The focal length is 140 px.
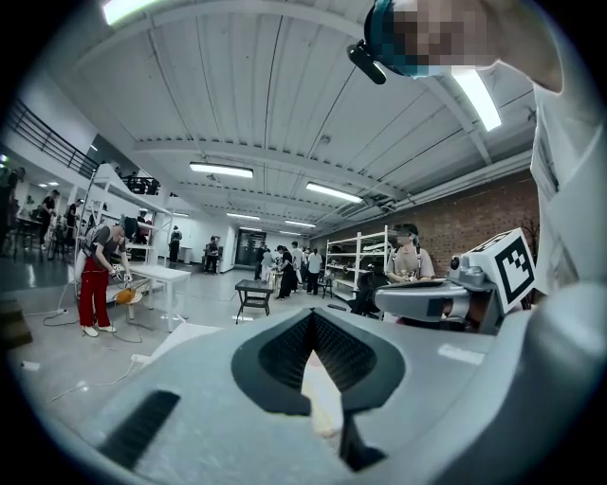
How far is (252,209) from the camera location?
5058 mm

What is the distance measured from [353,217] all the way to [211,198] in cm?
468.8

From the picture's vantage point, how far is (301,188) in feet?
11.583

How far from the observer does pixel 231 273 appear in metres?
5.845

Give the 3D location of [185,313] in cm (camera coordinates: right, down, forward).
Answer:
(-201.3, 120.1, 180.1)

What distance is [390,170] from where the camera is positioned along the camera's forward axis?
2.311 meters

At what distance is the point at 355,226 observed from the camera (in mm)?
4862

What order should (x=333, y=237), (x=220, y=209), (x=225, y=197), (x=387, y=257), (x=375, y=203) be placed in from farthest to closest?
(x=333, y=237), (x=220, y=209), (x=225, y=197), (x=375, y=203), (x=387, y=257)

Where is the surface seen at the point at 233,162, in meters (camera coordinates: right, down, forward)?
(-1.461, -1.552, 2.466)

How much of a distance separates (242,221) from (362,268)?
461.2 cm

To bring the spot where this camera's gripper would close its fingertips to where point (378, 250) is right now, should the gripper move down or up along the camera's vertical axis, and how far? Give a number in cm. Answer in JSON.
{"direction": "down", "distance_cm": 17.4}

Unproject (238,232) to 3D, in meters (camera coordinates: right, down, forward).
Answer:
(-2.855, -0.331, 5.613)

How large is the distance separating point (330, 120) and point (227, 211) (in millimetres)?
4798

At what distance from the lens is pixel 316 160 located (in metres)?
2.330

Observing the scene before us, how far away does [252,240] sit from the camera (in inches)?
227.64

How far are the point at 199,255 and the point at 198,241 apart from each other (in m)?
0.556

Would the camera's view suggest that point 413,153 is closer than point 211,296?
Yes

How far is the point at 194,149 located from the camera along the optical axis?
5.777ft

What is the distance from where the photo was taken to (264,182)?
329.9 centimetres

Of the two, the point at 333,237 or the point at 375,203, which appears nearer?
the point at 375,203

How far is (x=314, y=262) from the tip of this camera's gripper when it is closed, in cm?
421.7

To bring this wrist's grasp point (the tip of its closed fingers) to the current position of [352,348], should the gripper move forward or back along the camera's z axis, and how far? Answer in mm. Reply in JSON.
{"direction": "back", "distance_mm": 48}

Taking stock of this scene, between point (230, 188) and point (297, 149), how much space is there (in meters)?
2.511

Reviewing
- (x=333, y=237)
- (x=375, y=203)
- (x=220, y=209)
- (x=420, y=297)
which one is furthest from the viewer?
(x=333, y=237)

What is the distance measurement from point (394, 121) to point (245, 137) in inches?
83.49

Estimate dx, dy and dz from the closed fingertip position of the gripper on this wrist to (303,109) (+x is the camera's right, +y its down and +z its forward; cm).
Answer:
(-6.3, -163.6, 126.5)
